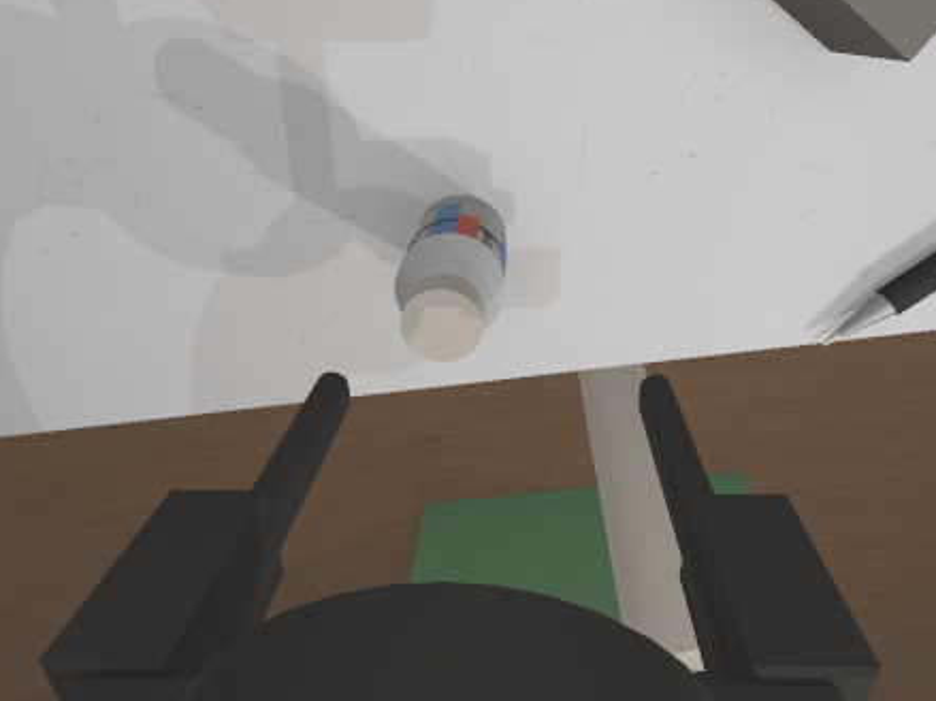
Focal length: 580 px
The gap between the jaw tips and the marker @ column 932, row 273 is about 0.244 meters.
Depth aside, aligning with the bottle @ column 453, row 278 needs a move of 0.018 meters left and 0.016 meters up.
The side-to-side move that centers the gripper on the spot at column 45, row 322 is 0.246 meters left.
